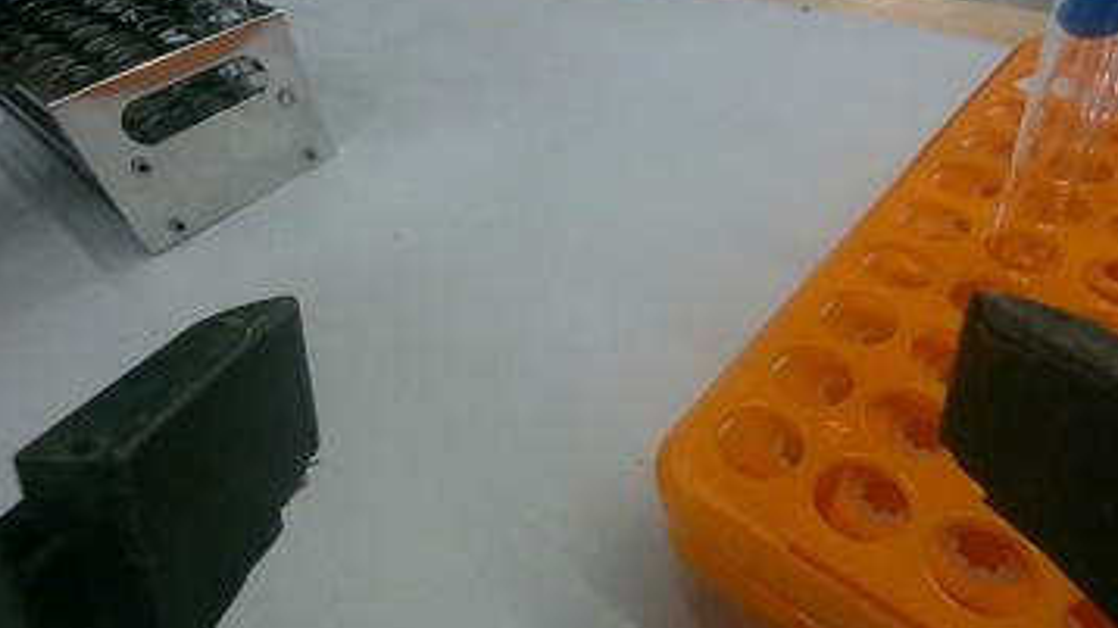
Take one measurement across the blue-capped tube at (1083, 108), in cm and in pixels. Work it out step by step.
True size ≈ 1.9 cm
Endpoints: (1032, 95), (1117, 118)
Size in the image = √((1117 − 1032)² + (118 − 95)²) = 88 px
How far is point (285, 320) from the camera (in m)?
0.081
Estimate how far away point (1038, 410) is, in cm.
7.3
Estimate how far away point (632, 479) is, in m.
0.195
